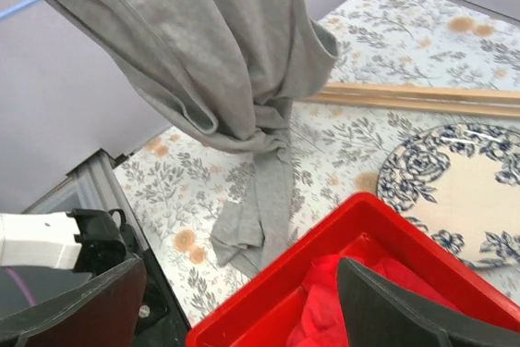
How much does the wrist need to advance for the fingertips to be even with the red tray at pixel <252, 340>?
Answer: 10.5 centimetres.
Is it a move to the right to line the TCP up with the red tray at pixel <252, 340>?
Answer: Yes.
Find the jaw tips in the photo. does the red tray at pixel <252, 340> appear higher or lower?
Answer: Lower.
